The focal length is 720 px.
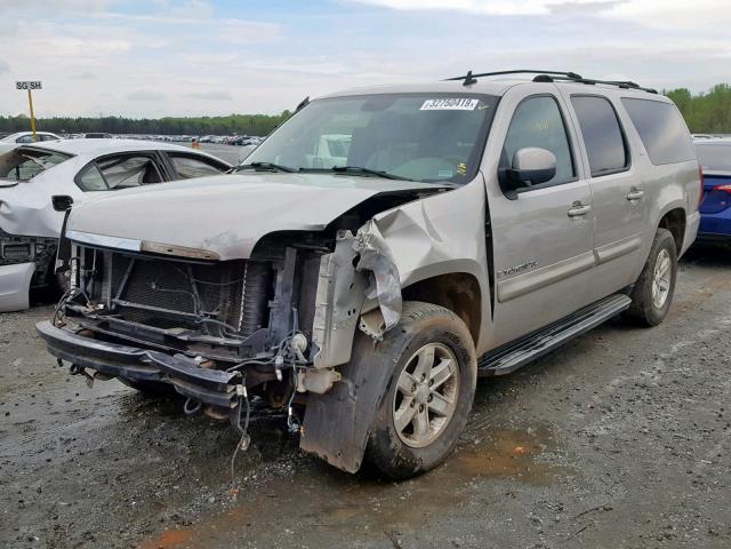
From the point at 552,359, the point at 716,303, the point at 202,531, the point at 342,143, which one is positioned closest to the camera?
the point at 202,531

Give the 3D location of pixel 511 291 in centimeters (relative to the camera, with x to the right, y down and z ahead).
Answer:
(84, 10, 414)

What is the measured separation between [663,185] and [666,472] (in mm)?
3034

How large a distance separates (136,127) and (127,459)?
189 feet

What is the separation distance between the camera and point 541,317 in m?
4.62

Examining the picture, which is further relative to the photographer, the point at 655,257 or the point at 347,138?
the point at 655,257

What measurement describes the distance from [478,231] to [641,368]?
7.50 feet

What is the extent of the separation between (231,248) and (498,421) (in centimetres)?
212

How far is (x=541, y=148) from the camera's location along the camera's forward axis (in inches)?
177

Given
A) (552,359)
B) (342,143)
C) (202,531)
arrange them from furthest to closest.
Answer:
(552,359)
(342,143)
(202,531)

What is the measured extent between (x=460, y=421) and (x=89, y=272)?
210 centimetres

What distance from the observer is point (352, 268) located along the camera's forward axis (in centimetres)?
308

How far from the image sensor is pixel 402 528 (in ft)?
10.2

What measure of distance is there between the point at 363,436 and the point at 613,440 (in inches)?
65.5

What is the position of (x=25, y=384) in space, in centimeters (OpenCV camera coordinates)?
(-238, 77, 504)

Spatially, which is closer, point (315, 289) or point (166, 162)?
point (315, 289)

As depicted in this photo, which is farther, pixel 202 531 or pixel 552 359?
pixel 552 359

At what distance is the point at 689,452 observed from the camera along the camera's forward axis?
3904 mm

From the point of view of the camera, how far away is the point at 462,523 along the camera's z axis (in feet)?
10.4

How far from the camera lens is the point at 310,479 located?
357cm

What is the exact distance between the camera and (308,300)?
3.18 metres

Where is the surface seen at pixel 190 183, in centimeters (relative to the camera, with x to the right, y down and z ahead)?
(-100, -52, 409)

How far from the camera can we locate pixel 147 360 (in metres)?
3.21
